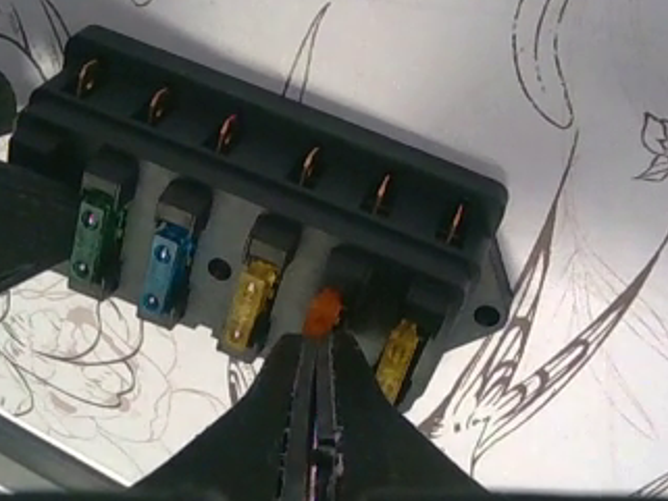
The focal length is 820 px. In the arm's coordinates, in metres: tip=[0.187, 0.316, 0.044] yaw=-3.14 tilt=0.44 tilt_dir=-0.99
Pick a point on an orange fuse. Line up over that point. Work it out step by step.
Orange fuse: pixel (323, 310)
Going straight down, the gripper lands at: (343, 250)
Offset right in the image ~ 0.005 m (measured parallel to the ground, though from here the point appears left of the landing spot)
Offset up in the image ~ 0.009 m (measured parallel to the ground, though from here the point appears below the landing spot)
Image right, in the arm's axes = (cos(yaw), sin(yaw)) = (cos(-3.14), sin(-3.14)) = (-1.000, -0.002)
Image up, in the arm's axes = (-sin(yaw), cos(yaw)) = (0.002, -1.000)
Move = offset right * image right + offset up * image up = 0.005 * (-1.000, -0.002) + 0.009 * (0.002, -1.000) = (-0.005, -0.009) m
Goal = tip + move = (0.187, 0.316) + (-0.005, -0.009) = (0.182, 0.307) m
Distance to move = sqrt((-0.005)**2 + (-0.009)**2) = 0.010 m
Lined up before the move (within 0.02 m)? 0.010 < 0.02, so yes
